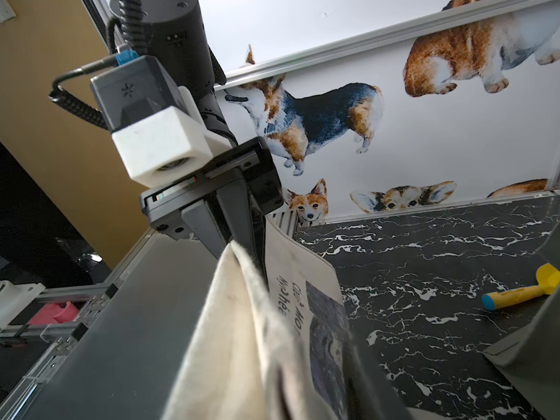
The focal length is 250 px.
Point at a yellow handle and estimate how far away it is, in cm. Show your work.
Location: (496, 301)
Edge pixels: (483, 302), (543, 290)
Size in the image = sqrt((543 - 483)^2 + (302 - 290)^2) = 61 px
Physical size: about 10.6 cm
Depth = focal length * physical size / size in the image = 250 * 10.6 / 61 = 43.4 cm
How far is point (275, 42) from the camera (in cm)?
56.5
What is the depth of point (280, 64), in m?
0.572
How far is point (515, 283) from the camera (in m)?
0.473
